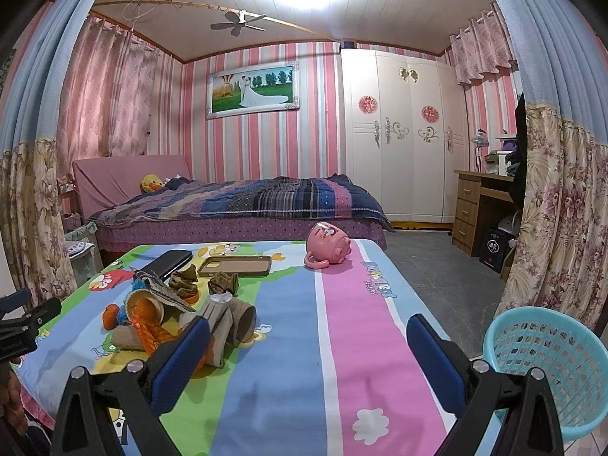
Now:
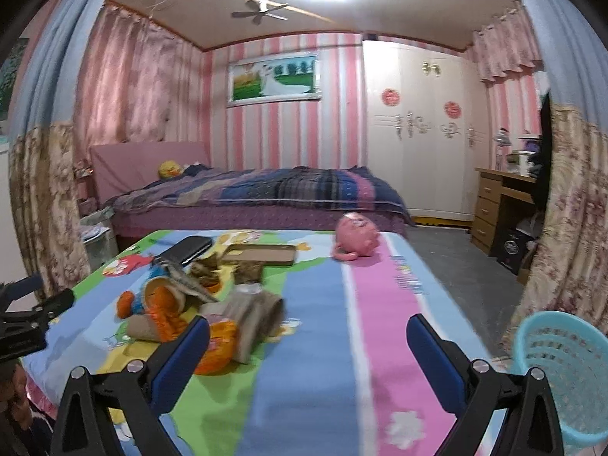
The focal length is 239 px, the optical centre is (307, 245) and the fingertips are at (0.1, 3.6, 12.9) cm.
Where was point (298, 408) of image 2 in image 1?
[268, 407]
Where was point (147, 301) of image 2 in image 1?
[130, 313]
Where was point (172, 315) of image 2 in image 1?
[152, 324]
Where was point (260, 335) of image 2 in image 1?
[233, 341]
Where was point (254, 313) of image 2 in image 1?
[225, 321]
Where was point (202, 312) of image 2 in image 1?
[181, 321]
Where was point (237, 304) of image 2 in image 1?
[210, 313]
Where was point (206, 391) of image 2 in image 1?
[184, 393]
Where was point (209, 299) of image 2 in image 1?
[187, 309]
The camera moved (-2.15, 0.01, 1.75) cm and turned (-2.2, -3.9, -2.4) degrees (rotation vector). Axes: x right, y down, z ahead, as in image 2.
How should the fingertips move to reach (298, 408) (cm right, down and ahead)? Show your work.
Match in image 1: (268, 407)
Lens distortion: too large to triangulate
Depth by eye: about 17.2 cm
Right of the camera: about -0.8 cm
Down from the camera: about 14.1 cm
Offset = (right, down, depth) - fingertips = (-0.8, 14.1, 17.2) - (0.1, 3.6, 12.9) = (-0.9, 10.5, 4.3) cm
Would the fingertips close on that exact spot? no
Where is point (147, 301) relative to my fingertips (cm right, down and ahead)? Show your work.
Match in image 1: (130, 313)
Lens distortion: too large to triangulate
Depth by eye: about 26.2 cm
Right of the camera: about -21.4 cm
Down from the camera: about 7.5 cm
Offset = (right, down, depth) - fingertips = (-21.4, 7.5, 26.2) - (0.1, 3.6, 12.9) = (-21.5, 3.9, 13.3) cm
Would the fingertips close on that exact spot? no
